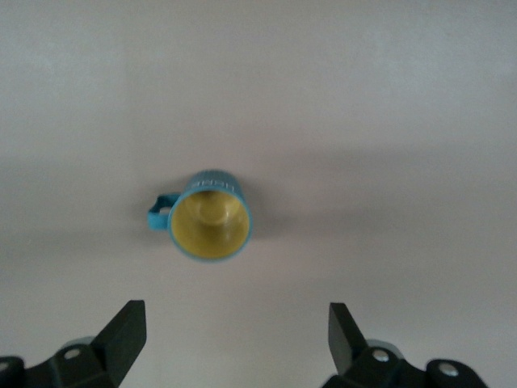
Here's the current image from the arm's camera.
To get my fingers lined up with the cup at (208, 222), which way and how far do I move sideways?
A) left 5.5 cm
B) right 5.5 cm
A
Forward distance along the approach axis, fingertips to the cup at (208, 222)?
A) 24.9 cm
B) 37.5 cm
A
